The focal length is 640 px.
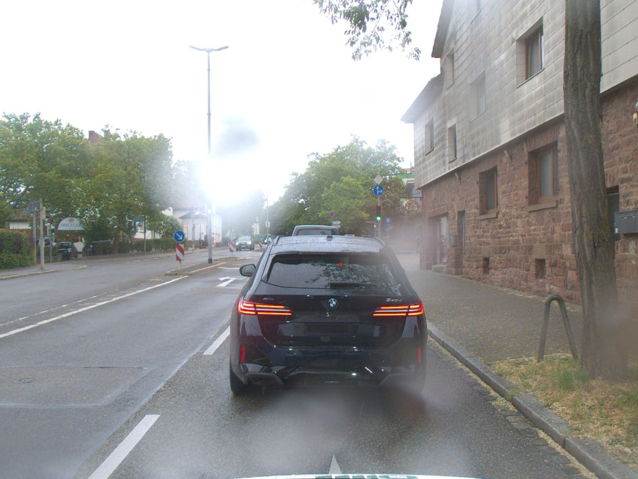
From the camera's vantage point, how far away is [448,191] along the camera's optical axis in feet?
74.9

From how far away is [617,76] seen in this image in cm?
1049

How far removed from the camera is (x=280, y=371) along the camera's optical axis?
5413 mm

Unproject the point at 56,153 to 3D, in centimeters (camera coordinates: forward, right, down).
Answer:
(5539, -2237, -702)

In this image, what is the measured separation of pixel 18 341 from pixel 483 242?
13.3m

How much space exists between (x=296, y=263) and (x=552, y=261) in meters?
9.47

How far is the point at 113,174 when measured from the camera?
54602 millimetres

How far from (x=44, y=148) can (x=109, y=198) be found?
728cm

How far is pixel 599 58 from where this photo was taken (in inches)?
230

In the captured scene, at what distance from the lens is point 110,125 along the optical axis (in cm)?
5646

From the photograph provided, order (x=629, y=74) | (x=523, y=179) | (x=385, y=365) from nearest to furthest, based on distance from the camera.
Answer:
(x=385, y=365) → (x=629, y=74) → (x=523, y=179)

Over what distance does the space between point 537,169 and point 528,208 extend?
0.90 m

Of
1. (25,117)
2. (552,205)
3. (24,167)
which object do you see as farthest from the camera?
(25,117)

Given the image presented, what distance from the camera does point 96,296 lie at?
16013 mm

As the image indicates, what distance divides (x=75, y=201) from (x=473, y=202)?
138ft

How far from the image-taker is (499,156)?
1730 centimetres

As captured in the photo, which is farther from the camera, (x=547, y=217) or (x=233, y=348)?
(x=547, y=217)

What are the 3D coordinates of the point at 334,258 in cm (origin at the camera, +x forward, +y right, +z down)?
(546, 13, 15)

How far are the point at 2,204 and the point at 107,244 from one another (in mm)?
9726

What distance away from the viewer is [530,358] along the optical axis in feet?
24.3

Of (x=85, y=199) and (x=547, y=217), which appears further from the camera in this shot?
(x=85, y=199)

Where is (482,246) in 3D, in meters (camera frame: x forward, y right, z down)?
(18.44, 4.72, 0.20)

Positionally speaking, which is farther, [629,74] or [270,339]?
[629,74]
